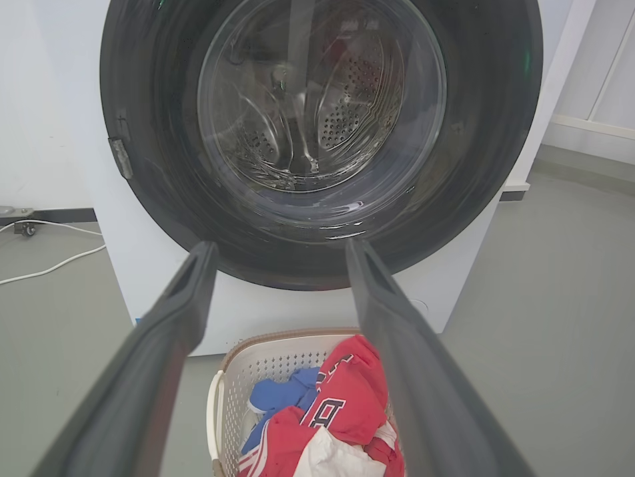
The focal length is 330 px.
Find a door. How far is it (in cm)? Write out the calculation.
Position in the image: (152, 129)
Edges: (109, 143), (523, 143)
Size in the image = 523 - 109 = 414 px
True size ~ 48.6 cm
Depth = focal length * true size / size in the image = 330 * 48.6 / 414 = 38.7 cm
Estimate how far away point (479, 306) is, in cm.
80.2
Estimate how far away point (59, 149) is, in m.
0.96
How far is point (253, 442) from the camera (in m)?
0.46
